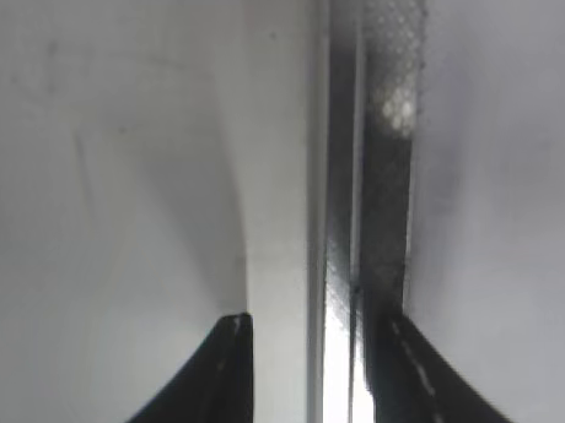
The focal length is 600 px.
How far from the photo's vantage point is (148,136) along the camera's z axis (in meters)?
0.11

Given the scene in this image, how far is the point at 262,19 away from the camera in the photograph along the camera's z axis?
0.10 meters

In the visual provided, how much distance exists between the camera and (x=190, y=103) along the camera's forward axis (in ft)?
0.34

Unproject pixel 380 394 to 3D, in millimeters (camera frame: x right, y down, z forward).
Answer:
(17, 32, 107)

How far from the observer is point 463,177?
0.11 m

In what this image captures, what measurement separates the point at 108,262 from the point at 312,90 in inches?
1.97

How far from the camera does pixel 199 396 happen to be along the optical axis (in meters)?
0.09

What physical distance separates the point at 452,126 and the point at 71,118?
2.63 inches

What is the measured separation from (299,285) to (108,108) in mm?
47

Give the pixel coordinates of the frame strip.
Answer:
(340, 233)

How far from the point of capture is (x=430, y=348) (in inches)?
3.97

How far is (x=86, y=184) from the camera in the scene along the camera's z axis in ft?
0.36

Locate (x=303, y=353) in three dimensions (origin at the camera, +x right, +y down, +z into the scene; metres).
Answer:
(0.004, 0.028, 0.120)

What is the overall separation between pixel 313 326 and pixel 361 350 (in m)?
0.01

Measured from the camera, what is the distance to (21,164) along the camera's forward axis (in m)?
0.11
